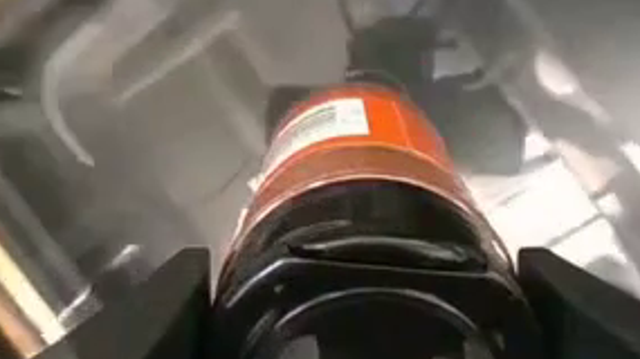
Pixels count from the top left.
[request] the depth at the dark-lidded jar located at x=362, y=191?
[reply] 9.8 centimetres
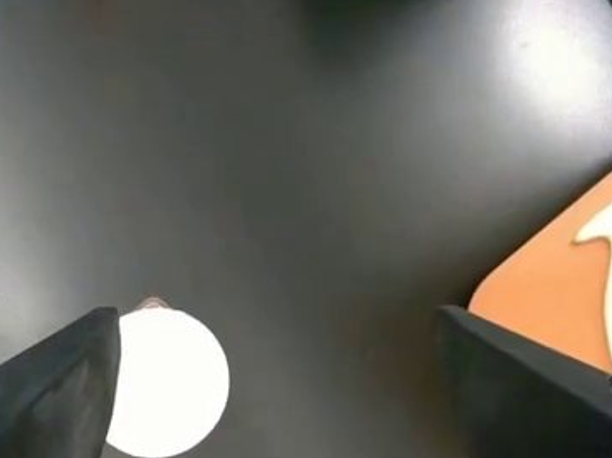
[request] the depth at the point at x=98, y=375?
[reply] 8.5 centimetres
